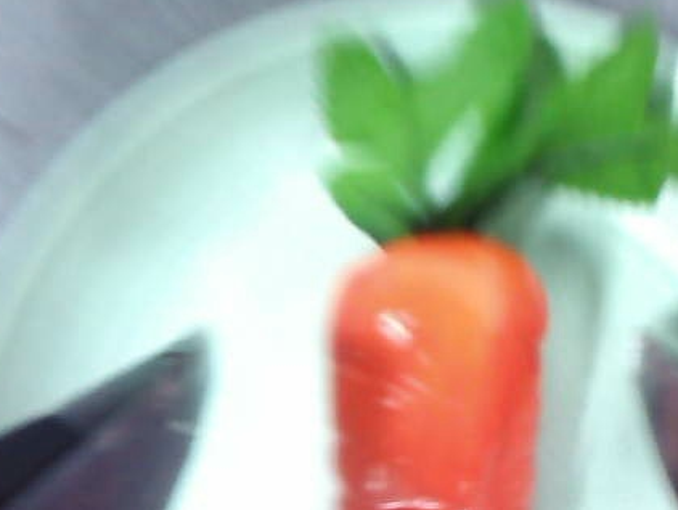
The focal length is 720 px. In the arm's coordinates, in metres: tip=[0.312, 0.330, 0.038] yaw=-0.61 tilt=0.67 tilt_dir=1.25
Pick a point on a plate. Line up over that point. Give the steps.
Plate: pixel (182, 217)
Going straight down, the gripper lands at: (425, 348)
Offset right in the picture: about -0.067 m
Offset up in the picture: about 0.035 m
Picture right, in the arm's axes = (cos(yaw), sin(yaw)) = (cos(-0.61), sin(-0.61)) = (0.820, -0.573)
Picture up, in the arm's axes = (-sin(yaw), cos(yaw)) = (0.573, 0.820)
Move = offset right * picture right + offset up * picture up = -0.067 * (0.820, -0.573) + 0.035 * (0.573, 0.820) = (-0.035, 0.067) m
New position = tip + move = (0.312, 0.330) + (-0.035, 0.067) = (0.277, 0.397) m
Length of the move = sqrt((-0.035)^2 + 0.067^2) = 0.076 m
Lined up to begin with (within 0.02 m)? 0.076 >= 0.02, so no
